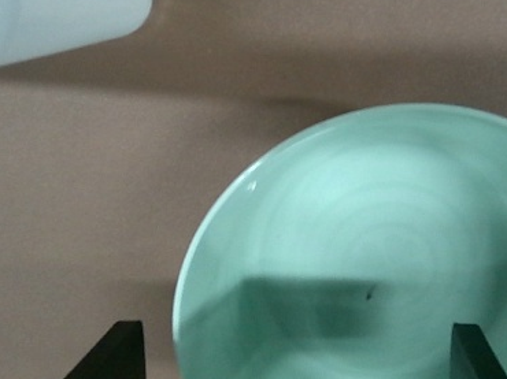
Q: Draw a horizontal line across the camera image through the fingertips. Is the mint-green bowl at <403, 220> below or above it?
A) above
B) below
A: A
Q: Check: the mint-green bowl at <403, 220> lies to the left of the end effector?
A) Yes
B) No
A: B
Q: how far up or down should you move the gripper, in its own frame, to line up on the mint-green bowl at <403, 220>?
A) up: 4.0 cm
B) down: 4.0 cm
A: A
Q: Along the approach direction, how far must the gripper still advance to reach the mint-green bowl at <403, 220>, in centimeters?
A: 1.1 cm.
